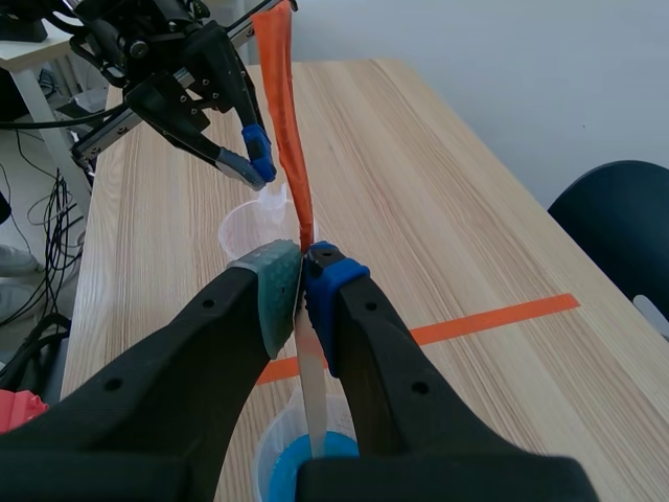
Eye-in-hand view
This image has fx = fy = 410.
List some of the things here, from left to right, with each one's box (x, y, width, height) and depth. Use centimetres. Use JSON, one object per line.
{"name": "clear plastic cup", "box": [218, 184, 82, 76], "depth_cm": 42.5}
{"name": "clear plastic cup", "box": [252, 386, 103, 116], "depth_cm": 28.7}
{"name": "orange tape strip", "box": [256, 294, 323, 91], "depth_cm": 38.9}
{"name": "dark blue chair", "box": [549, 161, 120, 158], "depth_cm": 55.5}

